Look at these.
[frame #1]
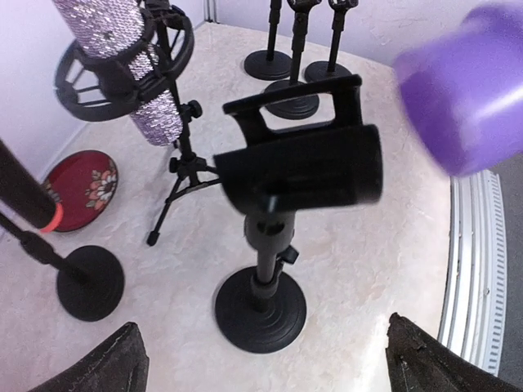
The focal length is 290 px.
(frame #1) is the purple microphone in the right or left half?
left

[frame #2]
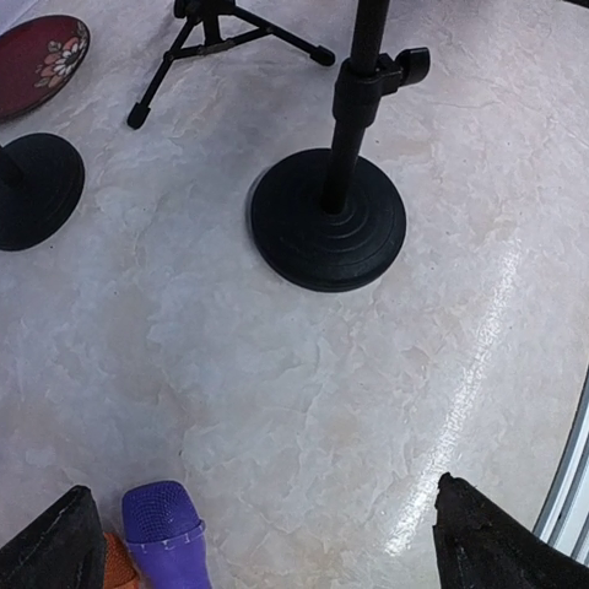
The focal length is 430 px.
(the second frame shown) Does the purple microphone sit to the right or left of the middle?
left

